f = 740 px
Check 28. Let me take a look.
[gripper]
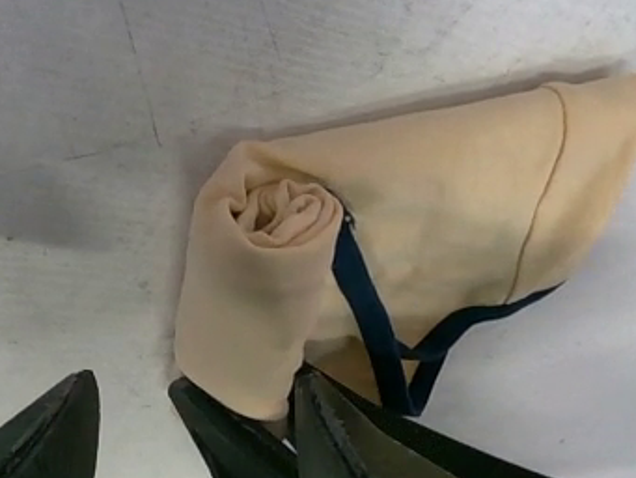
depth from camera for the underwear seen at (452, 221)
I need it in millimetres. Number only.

191

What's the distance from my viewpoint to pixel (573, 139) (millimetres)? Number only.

185

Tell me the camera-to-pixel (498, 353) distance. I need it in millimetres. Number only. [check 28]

276

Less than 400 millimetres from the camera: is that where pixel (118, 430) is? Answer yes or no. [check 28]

yes

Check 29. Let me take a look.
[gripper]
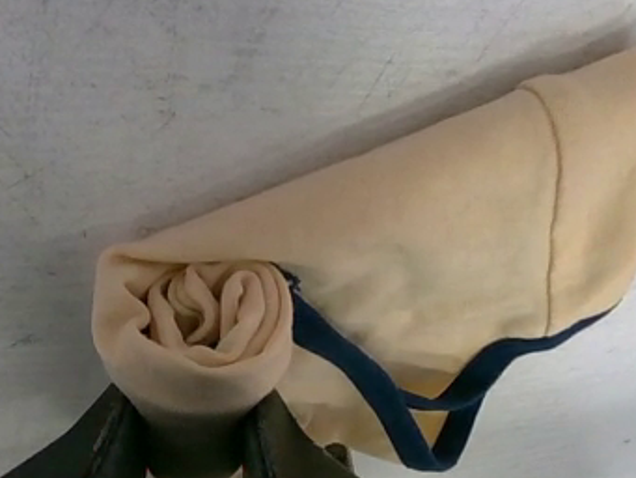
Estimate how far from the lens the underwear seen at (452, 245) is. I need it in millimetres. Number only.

147

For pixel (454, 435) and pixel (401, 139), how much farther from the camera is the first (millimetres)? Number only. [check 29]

64

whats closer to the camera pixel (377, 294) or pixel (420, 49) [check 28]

pixel (420, 49)

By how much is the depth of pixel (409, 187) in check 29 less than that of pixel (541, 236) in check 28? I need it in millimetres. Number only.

70

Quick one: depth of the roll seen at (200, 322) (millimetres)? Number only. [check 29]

126

